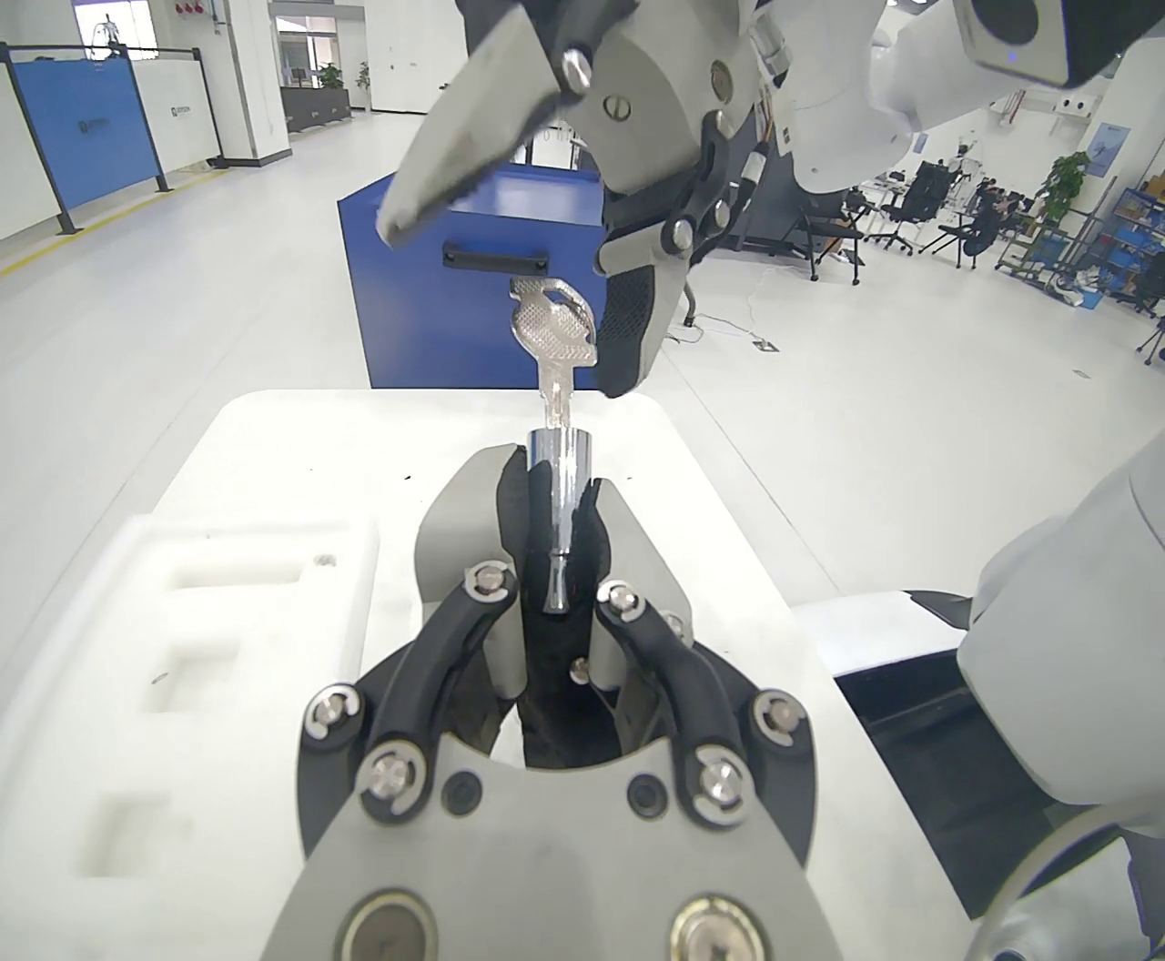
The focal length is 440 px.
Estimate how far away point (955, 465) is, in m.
1.813
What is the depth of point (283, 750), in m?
0.246
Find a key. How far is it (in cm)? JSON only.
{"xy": [556, 331], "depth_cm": 13.2}
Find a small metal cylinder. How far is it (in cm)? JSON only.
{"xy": [560, 451], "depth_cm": 12.2}
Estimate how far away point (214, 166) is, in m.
4.583
